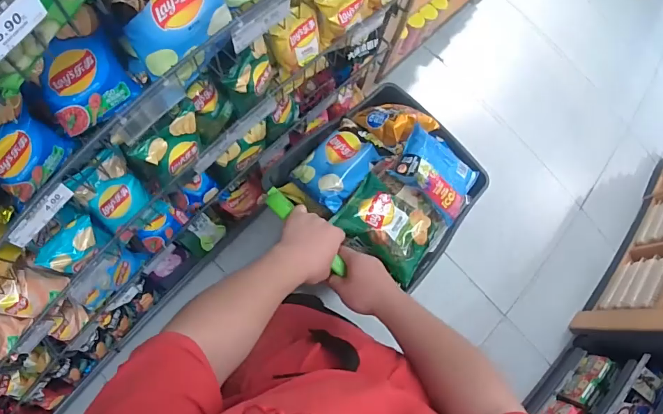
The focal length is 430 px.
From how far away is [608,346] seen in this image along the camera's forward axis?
1.24 metres

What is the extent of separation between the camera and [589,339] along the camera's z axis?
4.445 ft

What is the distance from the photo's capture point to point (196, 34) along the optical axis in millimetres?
492

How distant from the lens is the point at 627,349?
1150 millimetres

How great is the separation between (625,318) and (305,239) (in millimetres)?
1273

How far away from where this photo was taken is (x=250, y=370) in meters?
0.47

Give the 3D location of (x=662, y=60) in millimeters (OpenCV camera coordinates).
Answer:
(1938, -873, 1839)

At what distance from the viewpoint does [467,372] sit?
44.1cm

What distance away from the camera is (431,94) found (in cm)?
167.0

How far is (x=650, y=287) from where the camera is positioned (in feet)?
3.90

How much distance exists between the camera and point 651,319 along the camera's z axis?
3.535 ft

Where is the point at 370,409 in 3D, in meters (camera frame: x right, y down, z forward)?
(0.034, 0.176, 0.343)

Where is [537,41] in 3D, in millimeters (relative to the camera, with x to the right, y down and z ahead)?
(965, -780, 1737)
